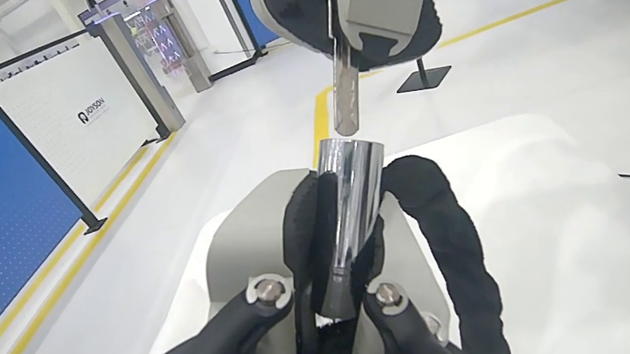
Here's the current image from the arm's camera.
**In this image, is the polished chrome barrel narrower than 3 cm? Format: JSON**
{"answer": true}

**How long do you think the polished chrome barrel is in centimeters? Format: JSON**
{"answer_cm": 4.9}

**What's the depth to the polished chrome barrel in centimeters? Format: JSON**
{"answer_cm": 10.6}

